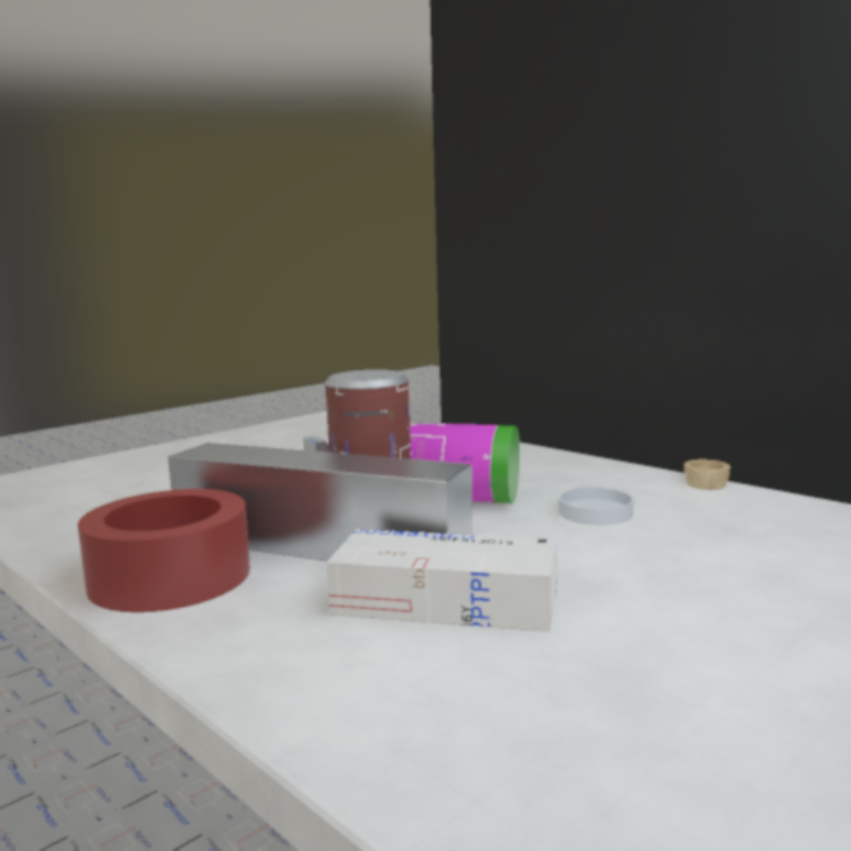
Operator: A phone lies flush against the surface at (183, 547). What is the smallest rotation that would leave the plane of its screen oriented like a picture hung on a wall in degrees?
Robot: ~0 deg
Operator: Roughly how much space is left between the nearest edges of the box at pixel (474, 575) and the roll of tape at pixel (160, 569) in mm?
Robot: ~76 millimeters
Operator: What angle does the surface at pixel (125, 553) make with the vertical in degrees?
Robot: ~0 deg
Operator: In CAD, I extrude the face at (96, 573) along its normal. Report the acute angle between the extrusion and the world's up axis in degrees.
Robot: ~89 deg
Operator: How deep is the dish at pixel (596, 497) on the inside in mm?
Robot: ~10 millimeters
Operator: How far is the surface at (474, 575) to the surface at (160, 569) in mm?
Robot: ~196 millimeters
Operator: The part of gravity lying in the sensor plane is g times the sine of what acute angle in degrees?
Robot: ~78 deg
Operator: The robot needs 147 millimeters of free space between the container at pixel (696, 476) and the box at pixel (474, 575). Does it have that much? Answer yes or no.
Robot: yes
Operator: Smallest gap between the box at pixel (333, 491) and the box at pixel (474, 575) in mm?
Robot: ~7 millimeters
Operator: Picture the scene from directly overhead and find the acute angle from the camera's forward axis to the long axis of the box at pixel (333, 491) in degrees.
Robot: ~66 deg
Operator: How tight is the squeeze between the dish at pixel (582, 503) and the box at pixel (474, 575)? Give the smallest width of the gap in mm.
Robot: ~130 millimeters
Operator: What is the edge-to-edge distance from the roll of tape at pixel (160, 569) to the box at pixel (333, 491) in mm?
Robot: ~7 millimeters
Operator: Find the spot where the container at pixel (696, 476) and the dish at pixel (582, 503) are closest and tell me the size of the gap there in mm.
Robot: ~85 millimeters
